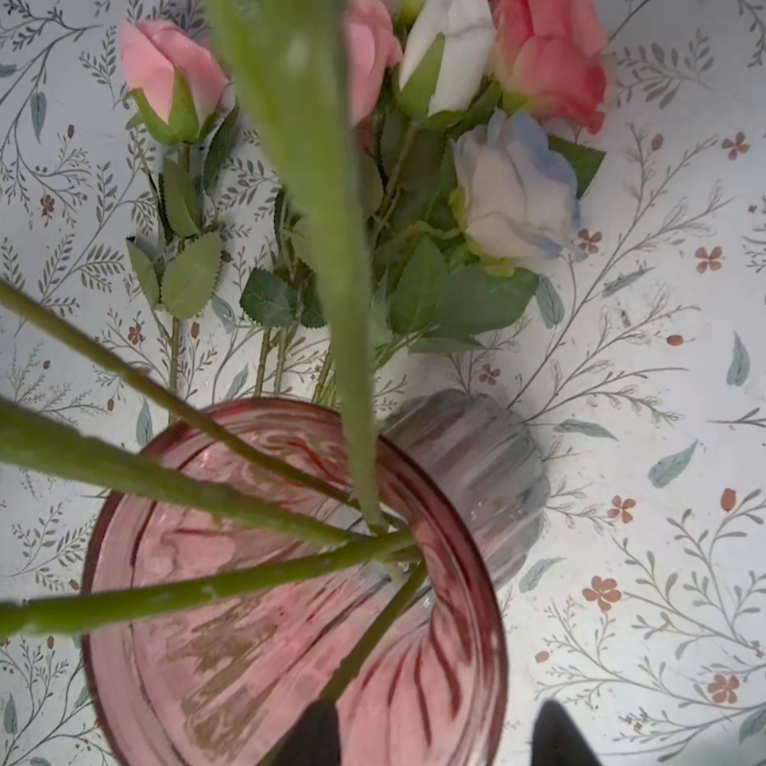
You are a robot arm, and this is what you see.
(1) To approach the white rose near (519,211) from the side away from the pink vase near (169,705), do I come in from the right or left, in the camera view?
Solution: Right
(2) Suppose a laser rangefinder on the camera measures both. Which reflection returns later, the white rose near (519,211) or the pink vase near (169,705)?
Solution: The white rose
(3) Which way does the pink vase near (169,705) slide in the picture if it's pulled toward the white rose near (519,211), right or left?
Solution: Right
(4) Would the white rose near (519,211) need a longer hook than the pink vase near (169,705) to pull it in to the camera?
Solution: Yes
